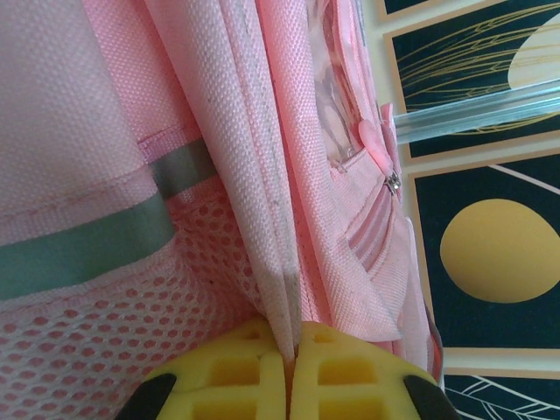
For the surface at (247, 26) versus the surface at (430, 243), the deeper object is the surface at (430, 243).
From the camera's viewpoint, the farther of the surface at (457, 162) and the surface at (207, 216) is the surface at (457, 162).
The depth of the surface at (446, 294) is 23 in.
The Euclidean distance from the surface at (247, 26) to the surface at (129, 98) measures 1 in.
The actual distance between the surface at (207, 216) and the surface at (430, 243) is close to 25 in.
